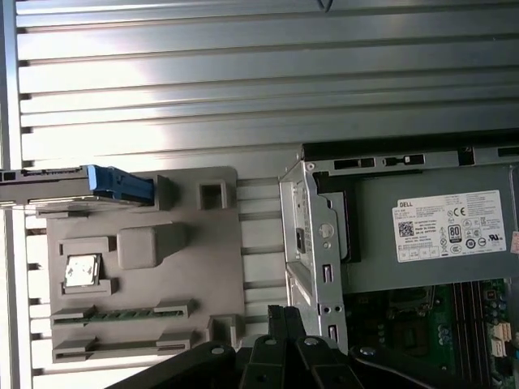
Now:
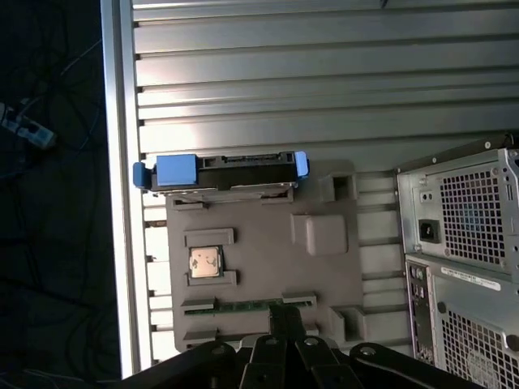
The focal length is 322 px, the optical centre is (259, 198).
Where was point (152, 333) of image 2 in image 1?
[31, 342]
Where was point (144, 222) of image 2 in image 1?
[26, 230]
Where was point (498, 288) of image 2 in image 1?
[309, 302]
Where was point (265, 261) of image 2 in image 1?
[144, 269]
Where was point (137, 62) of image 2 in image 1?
[21, 69]
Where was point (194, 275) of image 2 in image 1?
[68, 283]
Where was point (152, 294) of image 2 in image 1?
[37, 302]
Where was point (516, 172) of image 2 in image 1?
[310, 185]
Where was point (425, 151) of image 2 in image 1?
hidden
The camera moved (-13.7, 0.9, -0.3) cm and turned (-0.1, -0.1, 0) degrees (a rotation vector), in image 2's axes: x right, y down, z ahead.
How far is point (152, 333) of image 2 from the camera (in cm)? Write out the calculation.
Match in image 1: (31, 342)
Lens distortion: small
With the camera's turn undone = (31, 342) rotated by (0.1, 0.1, 0) degrees = (32, 341)
Disparity in x = 32 − 152 = -120 px
Pixels from centre = 32 − 259 = -227 px
Depth = (focal length × move right − pixels from centre × move ahead) ÷ disparity = (322 × (-13.7) − (-227) × (-0.3)) ÷ (-120) = (-4411.4 − 68.1) ÷ (-120) = -4479.5 ÷ (-120) = 37.3 cm
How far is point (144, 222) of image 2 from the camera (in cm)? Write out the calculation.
Match in image 1: (26, 230)
Lens distortion: small
With the camera's turn undone = (26, 230) rotated by (0.1, 0.1, 0) degrees = (27, 229)
Disparity in x = 27 − 144 = -117 px
Pixels from centre = 27 − 259 = -232 px
Depth = (focal length × move right − pixels from centre × move ahead) ÷ disparity = (322 × (-13.7) − (-232) × (-0.3)) ÷ (-117) = (-4411.4 − 69.6) ÷ (-117) = -4481 ÷ (-117) = 38.3 cm
